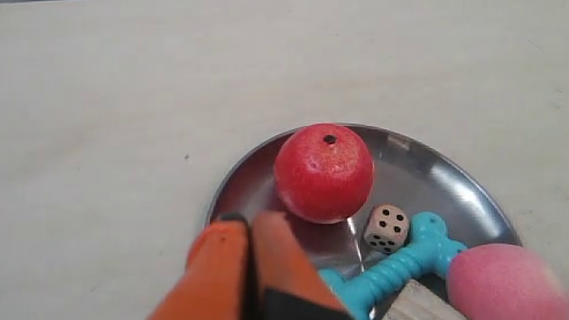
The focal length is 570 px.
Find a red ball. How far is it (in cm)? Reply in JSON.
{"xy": [326, 172], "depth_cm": 44.3}
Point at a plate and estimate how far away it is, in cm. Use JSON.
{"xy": [455, 175], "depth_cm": 51.6}
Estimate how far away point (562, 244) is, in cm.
50.0
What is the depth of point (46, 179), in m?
0.499
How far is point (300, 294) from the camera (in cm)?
8.4
